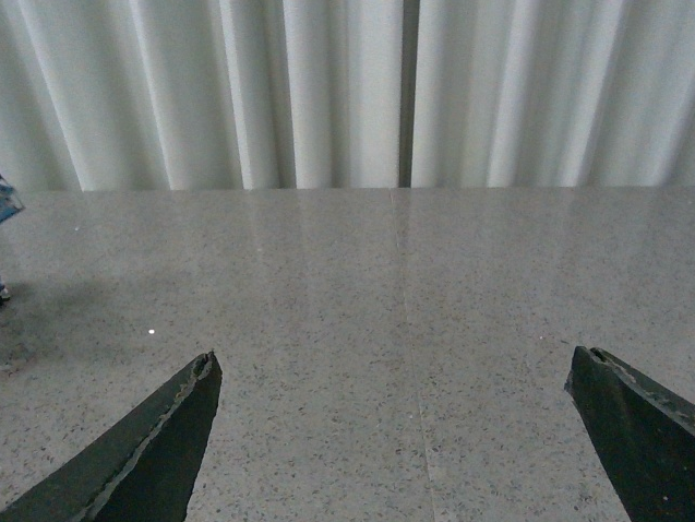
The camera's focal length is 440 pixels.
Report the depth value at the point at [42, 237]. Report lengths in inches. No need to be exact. Approximately 21 inches
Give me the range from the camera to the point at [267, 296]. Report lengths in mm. Approximately 409 millimetres
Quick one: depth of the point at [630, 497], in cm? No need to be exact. Approximately 8 centimetres
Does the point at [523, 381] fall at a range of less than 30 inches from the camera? Yes
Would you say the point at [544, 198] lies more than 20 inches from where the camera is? Yes
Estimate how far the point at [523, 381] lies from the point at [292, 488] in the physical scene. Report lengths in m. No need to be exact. Approximately 0.18 metres
